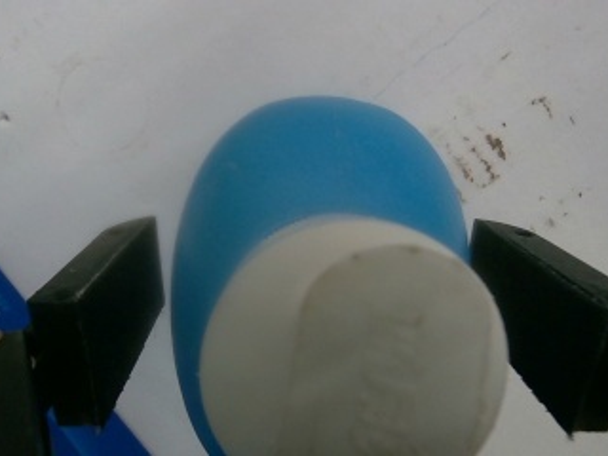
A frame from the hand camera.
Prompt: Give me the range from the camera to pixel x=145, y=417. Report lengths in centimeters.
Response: 23.4 centimeters

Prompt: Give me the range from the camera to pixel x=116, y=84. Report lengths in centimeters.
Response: 21.3 centimeters

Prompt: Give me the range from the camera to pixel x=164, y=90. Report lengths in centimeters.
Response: 21.5 centimeters

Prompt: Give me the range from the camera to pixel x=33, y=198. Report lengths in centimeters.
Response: 21.5 centimeters

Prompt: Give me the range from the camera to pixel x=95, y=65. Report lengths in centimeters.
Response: 21.1 centimeters

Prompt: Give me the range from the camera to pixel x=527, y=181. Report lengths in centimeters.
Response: 23.6 centimeters

